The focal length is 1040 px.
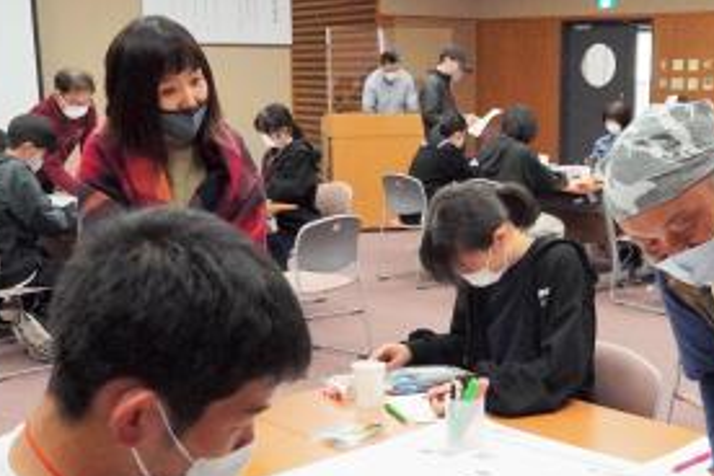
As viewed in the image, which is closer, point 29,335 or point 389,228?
point 29,335

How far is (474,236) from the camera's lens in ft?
8.35

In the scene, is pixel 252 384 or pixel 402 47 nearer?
pixel 252 384

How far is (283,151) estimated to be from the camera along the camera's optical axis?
21.0 feet

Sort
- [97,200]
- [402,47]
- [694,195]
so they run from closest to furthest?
[694,195] < [97,200] < [402,47]

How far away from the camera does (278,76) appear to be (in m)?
10.5

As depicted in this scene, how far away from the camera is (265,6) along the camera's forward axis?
1029 centimetres

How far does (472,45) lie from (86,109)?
6.27 m

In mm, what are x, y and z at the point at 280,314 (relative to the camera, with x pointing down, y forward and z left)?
(73, 992, 70)

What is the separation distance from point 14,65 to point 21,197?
3.59 m

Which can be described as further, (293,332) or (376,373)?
(376,373)

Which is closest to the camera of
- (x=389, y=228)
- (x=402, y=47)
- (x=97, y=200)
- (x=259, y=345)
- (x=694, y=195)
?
(x=259, y=345)

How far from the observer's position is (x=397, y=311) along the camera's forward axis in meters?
6.40

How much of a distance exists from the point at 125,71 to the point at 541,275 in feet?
3.84

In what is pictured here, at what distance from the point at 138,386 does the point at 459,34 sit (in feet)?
36.8

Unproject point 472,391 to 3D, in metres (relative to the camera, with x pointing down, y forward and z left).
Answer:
(0.31, 2.06, -0.23)

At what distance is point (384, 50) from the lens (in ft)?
34.8

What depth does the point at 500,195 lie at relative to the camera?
8.82 ft

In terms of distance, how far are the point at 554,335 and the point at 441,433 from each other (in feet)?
1.51

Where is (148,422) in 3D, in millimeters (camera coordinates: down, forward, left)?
(172, 982, 191)

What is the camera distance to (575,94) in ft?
36.9

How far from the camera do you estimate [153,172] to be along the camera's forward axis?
2.88 m

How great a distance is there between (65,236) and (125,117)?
293cm
